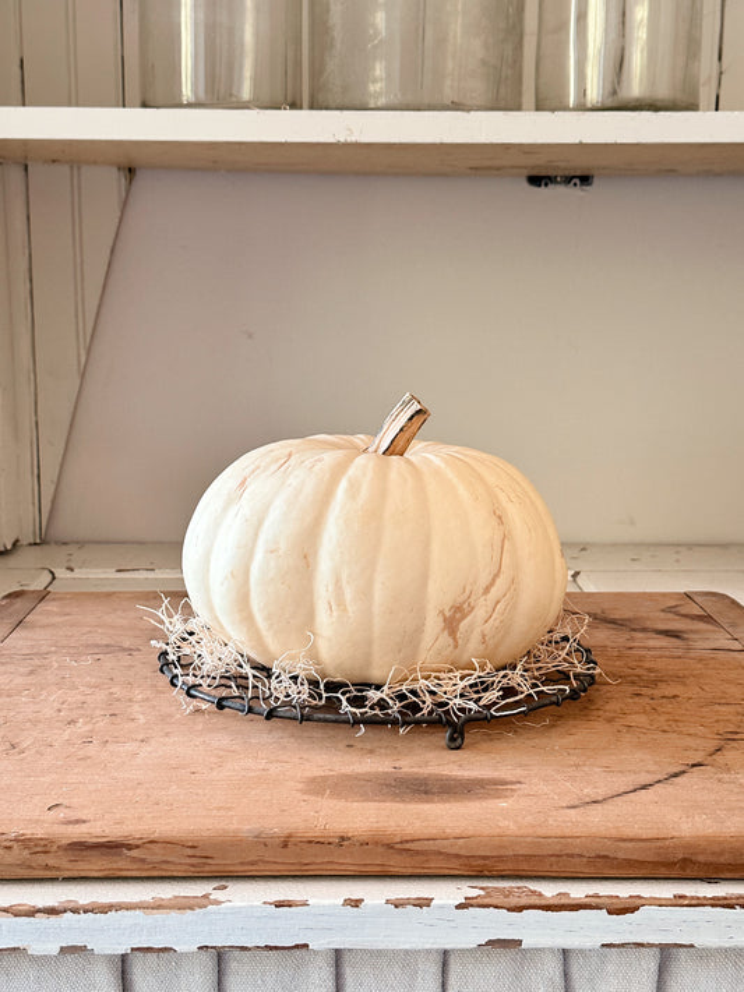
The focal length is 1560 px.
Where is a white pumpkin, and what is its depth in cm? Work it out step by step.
Location: (376, 554)
Endpoints: (186, 546), (563, 562)
Size in pixels = sqrt((563 - 186)^2 + (562 - 546)^2) = 377 px
True size ≈ 24.2 cm
Depth = focal length * true size / size in pixels = 1560 * 24.2 / 377 = 100.1 cm
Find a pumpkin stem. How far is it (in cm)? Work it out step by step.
Location: (399, 427)
Endpoints: (378, 454), (419, 402)
Size in pixels = sqrt((419 - 378)^2 + (454 - 402)^2) = 66 px
True size ≈ 4.4 cm
Depth = focal length * true size / size in pixels = 1560 * 4.4 / 66 = 104.0 cm
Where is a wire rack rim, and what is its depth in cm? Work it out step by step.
Location: (388, 719)
Endpoints: (175, 685), (593, 681)
Size in pixels = sqrt((593 - 175)^2 + (685 - 681)^2) = 418 px
True size ≈ 26.7 cm
Depth = focal length * true size / size in pixels = 1560 * 26.7 / 418 = 99.6 cm
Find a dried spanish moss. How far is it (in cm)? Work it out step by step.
Location: (374, 699)
Endpoints: (157, 645), (592, 670)
Size in pixels = sqrt((592 - 157)^2 + (670 - 645)^2) = 436 px
True size ≈ 28.7 cm
Depth = focal length * true size / size in pixels = 1560 * 28.7 / 436 = 102.7 cm
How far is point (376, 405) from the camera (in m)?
1.509
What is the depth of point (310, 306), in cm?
148.7
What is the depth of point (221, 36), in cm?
122.6
